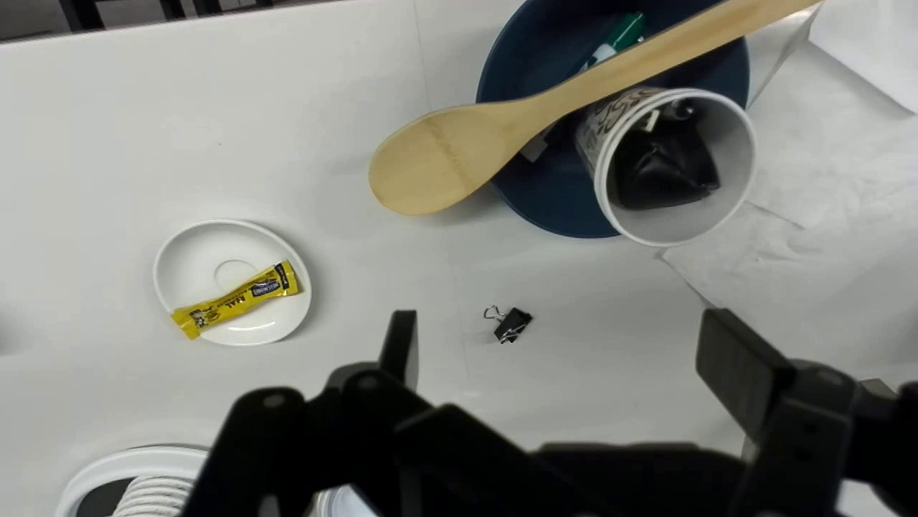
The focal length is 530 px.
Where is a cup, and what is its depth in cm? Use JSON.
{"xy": [674, 225], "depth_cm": 32.2}
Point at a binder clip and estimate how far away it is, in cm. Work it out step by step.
Position in the image: (514, 320)
Edges: (488, 306), (520, 333)
Size in the image = √((520 - 488)² + (333 - 306)²) = 42 px
Physical size ≈ 4.0 cm
Distance from the camera = focal length · physical size / size in the image = 530 · 4.0 / 42 = 50.5 cm
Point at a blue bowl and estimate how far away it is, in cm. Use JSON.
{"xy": [556, 29], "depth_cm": 36.8}
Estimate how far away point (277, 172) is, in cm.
40.2
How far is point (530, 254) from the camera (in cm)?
45.6
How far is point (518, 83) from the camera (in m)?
0.383
